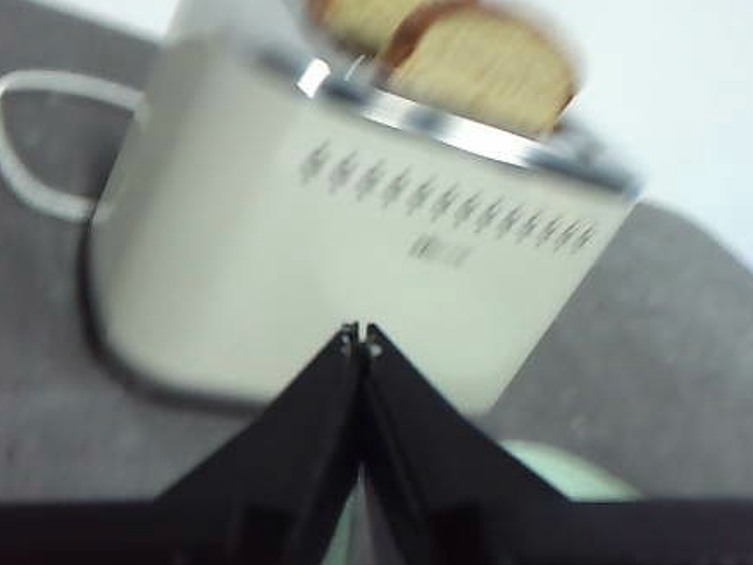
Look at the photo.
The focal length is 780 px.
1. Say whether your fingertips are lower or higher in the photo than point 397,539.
higher
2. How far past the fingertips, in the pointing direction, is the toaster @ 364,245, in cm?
20.6cm
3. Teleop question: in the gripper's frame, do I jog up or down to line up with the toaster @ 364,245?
down
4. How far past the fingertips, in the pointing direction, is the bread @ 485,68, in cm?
23.1cm
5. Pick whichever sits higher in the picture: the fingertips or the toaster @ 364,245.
the toaster @ 364,245
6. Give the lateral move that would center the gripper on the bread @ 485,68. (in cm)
right 5.6cm
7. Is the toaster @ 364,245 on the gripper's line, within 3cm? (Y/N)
N
